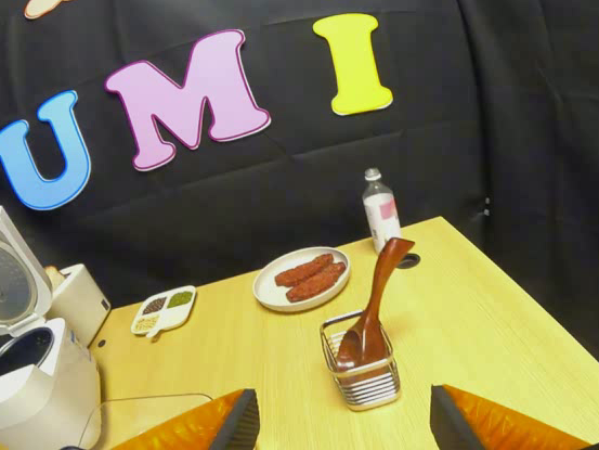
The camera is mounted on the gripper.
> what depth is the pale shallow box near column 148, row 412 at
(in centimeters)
Somewhere near 43.3 centimeters.
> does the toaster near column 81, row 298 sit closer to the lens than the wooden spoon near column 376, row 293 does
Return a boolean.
false
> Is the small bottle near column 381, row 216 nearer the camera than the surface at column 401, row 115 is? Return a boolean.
true
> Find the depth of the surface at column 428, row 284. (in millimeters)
I'd say 552 millimeters.
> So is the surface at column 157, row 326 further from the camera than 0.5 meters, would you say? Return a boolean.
true
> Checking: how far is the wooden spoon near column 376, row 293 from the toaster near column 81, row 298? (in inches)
28.2 inches or so.
